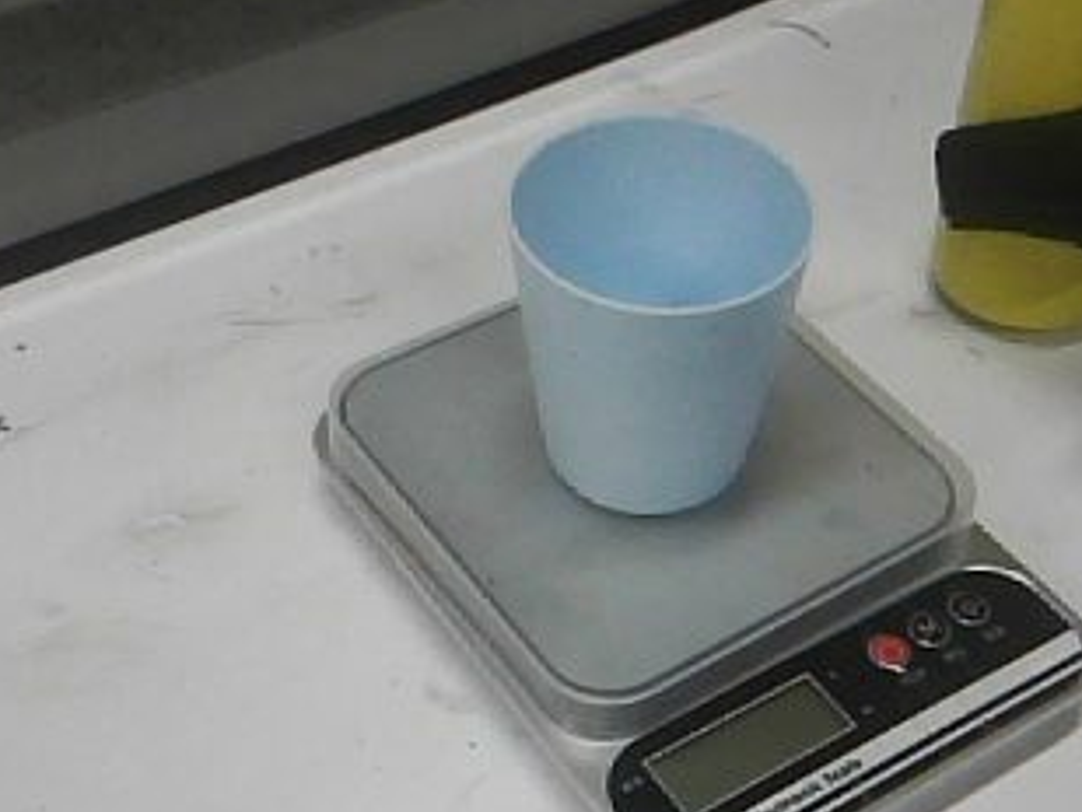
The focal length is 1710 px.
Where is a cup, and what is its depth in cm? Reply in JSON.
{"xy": [660, 232], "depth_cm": 45.4}
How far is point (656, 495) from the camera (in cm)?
45.7
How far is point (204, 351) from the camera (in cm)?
55.7
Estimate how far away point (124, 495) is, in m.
0.52
